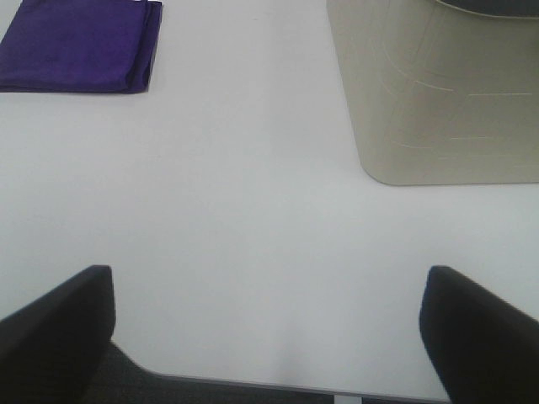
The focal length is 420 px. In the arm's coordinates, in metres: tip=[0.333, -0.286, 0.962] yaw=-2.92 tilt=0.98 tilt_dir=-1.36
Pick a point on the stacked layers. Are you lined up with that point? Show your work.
Stacked layers: at (152, 43)
Where the gripper would land if lowered vertically: below the picture
Gap right in the picture ≈ -0.123 m
Gap up in the picture ≈ 0.380 m
Picture right, in the arm's axes = (cos(yaw), sin(yaw)) = (cos(-2.92), sin(-2.92)) = (-0.976, -0.220)
Picture up, in the arm's axes = (-sin(yaw), cos(yaw)) = (0.220, -0.976)
Move = gap right × picture right + gap up × picture up = -0.123 × (-0.976, -0.220) + 0.380 × (0.220, -0.976) = (0.204, -0.344) m
New position = tip + move = (0.333, -0.286) + (0.204, -0.344) = (0.537, -0.630) m
Length of the move = √(0.204² + (-0.344)²) = 0.400 m
Lined up (within 0.02 m)? 0.400 ≥ 0.02, so no
